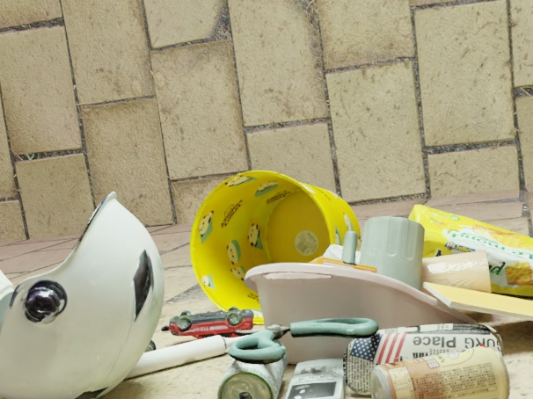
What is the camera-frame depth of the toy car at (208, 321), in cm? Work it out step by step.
Opposite edges: (161, 327), (253, 322)
Actual span across the view ≈ 13.0 cm
Apparent span = sqrt((253 - 161)^2 + (327 - 322)^2) = 92 px
Focal length ≈ 810 px
Depth = focal length * actual span / apparent span = 810 * 13.0 / 92 = 114.5 cm
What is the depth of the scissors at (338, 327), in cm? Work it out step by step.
Opposite edges: (231, 357), (370, 319)
Actual span across the view ≈ 14.9 cm
Apparent span = sqrt((370 - 231)^2 + (357 - 319)^2) = 144 px
Depth = focal length * actual span / apparent span = 810 * 14.9 / 144 = 83.8 cm
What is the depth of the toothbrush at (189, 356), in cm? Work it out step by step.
Opposite edges: (135, 365), (238, 339)
Actual span across the view ≈ 13.8 cm
Apparent span = sqrt((238 - 135)^2 + (365 - 339)^2) = 106 px
Depth = focal length * actual span / apparent span = 810 * 13.8 / 106 = 105.5 cm
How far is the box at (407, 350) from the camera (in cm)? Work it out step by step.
Opposite edges: (344, 379), (495, 330)
Actual span across the view ≈ 16.2 cm
Apparent span = sqrt((495 - 344)^2 + (379 - 330)^2) = 159 px
Depth = focal length * actual span / apparent span = 810 * 16.2 / 159 = 82.5 cm
